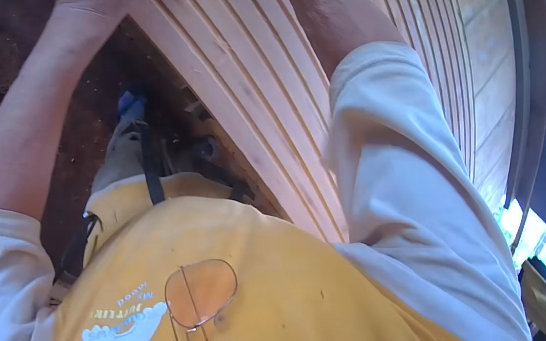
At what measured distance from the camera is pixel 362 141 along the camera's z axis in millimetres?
241

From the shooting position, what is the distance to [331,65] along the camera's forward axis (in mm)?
261

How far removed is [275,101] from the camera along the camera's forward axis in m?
0.421

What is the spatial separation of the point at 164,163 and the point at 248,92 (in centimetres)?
33.1

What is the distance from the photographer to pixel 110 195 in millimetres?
443

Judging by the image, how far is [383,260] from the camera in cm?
18.9

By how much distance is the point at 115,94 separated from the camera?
1.026 meters

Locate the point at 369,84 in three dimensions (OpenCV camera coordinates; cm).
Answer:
(7.6, -6.7, 21.6)

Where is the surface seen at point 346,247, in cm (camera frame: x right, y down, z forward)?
(6.3, 6.2, 23.9)

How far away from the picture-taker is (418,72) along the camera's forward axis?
0.222 meters

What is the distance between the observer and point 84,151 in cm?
102.9

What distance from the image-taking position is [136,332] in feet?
0.530

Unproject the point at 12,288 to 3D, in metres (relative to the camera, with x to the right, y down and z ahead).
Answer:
(-0.199, 0.089, 0.153)
